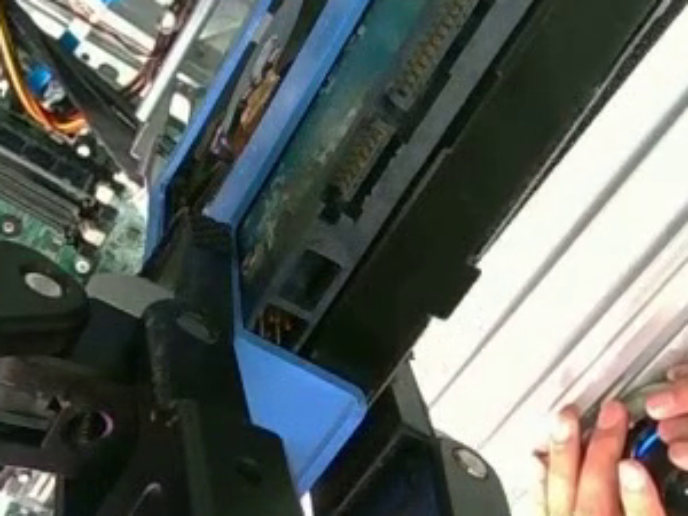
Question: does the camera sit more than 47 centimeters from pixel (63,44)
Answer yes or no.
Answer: No.

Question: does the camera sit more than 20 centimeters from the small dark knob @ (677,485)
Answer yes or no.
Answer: Yes.

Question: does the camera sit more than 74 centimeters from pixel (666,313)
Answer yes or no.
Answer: No.

